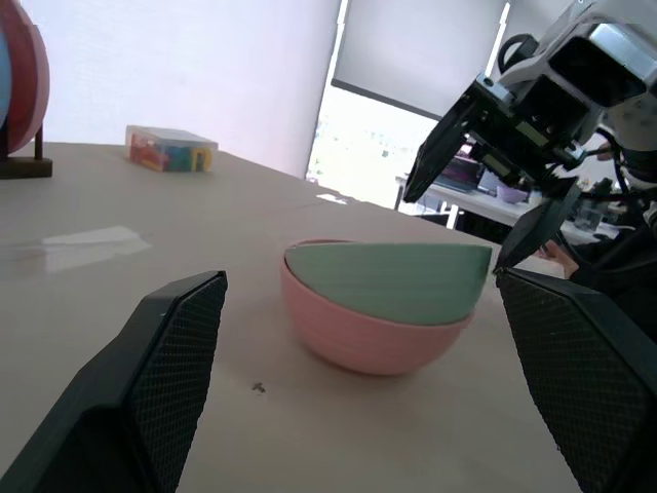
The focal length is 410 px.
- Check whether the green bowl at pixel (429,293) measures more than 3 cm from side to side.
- Yep.
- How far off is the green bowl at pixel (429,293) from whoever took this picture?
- 22.1 cm.
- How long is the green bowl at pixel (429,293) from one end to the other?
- 10.2 cm.
